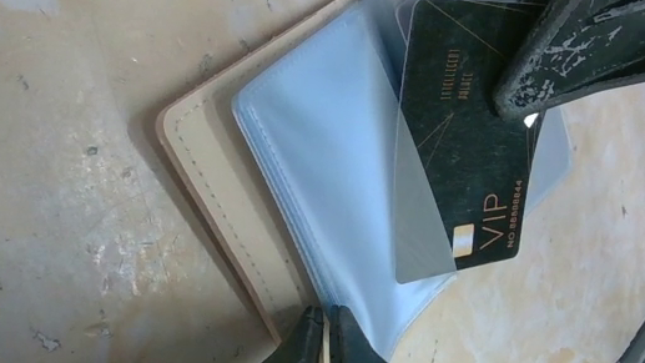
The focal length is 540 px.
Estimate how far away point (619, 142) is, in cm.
30.6
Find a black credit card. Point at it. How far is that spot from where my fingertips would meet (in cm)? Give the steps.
Where the fingertips would meet: at (324, 318), depth ≈ 14.9 cm
Black credit card: at (475, 145), depth ≈ 16.6 cm
Ahead = object depth - fingertip depth = 16.6 - 14.9 = 1.7 cm
Right of the fingertips ≈ 4.7 cm
Down from the fingertips ≈ -5.1 cm
Distance = sqrt(ahead^2 + right^2 + down^2) = sqrt(1.7^2 + 4.7^2 + (-5.1)^2) = 7.1 cm
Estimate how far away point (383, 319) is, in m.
0.167
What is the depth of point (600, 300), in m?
0.301
